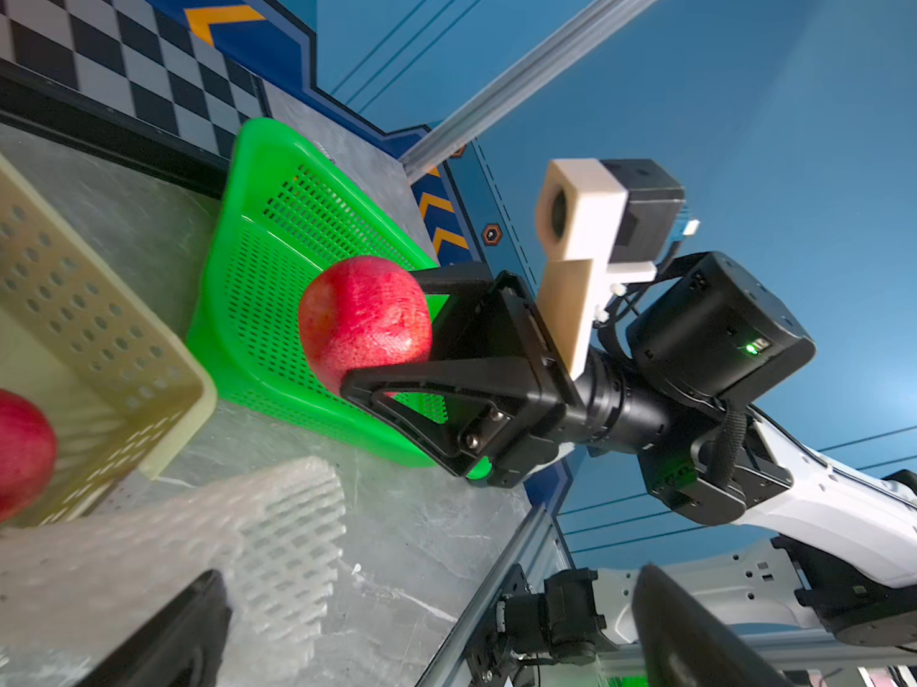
end effector lateral offset to the bare red apple: 28 mm left
forward reach from fingertips to the bare red apple: 96 mm
